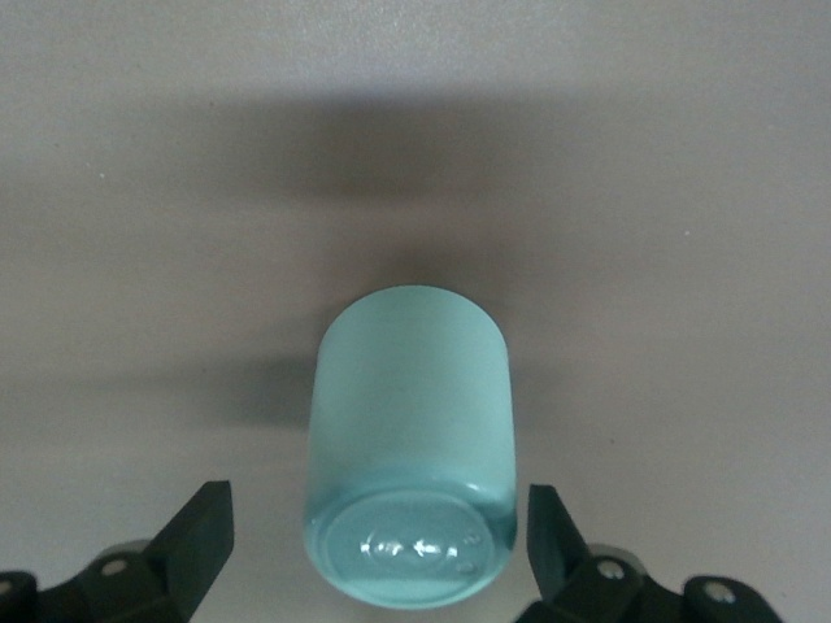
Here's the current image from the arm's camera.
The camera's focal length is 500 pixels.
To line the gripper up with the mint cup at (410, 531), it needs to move 0.8 cm to the right.
